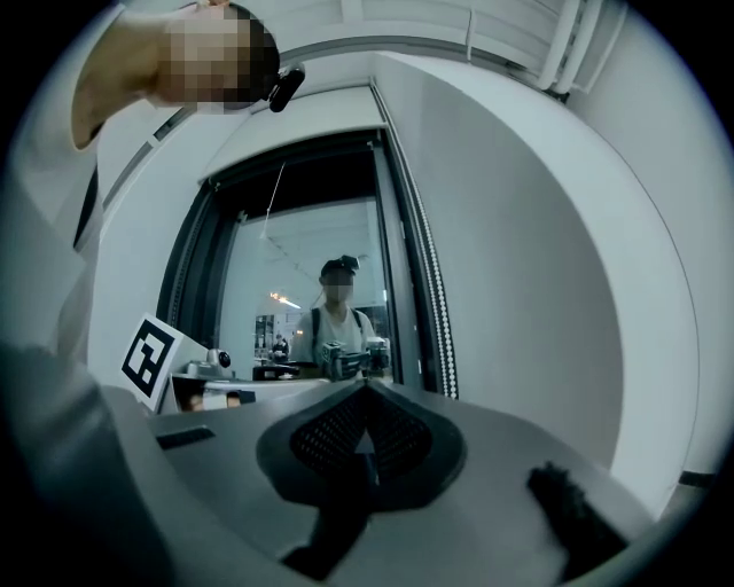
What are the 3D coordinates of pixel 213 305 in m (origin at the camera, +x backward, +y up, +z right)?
(-0.522, -0.048, -0.580)

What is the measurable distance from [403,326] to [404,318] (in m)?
0.015

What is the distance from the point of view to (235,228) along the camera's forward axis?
64.1 centimetres

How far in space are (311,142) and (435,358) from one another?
703mm

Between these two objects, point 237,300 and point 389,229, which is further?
point 237,300

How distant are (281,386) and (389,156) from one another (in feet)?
1.821

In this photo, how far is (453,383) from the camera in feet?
0.758

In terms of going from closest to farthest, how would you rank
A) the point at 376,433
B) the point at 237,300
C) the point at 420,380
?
1. the point at 376,433
2. the point at 420,380
3. the point at 237,300

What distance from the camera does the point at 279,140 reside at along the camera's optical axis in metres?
0.440

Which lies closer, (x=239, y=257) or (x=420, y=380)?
(x=420, y=380)

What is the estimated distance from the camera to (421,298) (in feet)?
0.950

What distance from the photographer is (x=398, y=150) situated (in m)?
0.389

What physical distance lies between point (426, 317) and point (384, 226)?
8.34 inches

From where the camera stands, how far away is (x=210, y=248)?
51.6cm

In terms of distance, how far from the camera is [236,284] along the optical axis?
2.046 feet

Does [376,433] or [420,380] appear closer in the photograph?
[376,433]

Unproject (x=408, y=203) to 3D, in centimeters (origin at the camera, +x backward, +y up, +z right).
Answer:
(-33.0, 18.5, 8.3)

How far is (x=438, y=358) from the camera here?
246 millimetres

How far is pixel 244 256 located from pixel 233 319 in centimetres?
27.2

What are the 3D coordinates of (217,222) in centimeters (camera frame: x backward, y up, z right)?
(-54.1, 28.3, -61.2)

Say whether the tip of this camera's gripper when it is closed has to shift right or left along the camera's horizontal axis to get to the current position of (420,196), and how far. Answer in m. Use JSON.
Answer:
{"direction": "right", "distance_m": 0.117}

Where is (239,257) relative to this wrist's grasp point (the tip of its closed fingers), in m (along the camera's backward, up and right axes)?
(-0.539, 0.207, -0.557)

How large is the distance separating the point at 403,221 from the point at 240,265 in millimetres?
688

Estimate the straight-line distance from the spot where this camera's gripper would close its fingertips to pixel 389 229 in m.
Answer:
0.316

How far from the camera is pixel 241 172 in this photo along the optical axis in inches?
19.35

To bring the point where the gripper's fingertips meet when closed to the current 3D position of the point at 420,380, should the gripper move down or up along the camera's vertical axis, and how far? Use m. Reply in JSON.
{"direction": "down", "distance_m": 0.098}

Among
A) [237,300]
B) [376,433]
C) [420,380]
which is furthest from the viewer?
[237,300]
